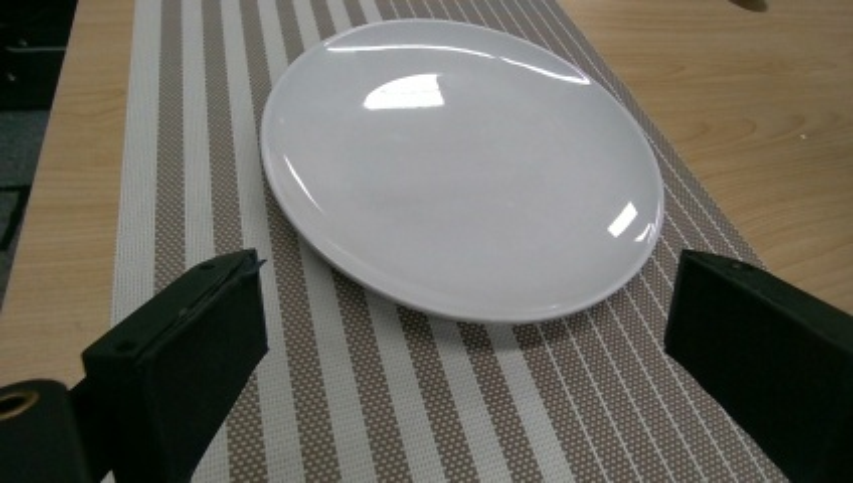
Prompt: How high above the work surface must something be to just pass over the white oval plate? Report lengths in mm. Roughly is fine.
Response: 19mm

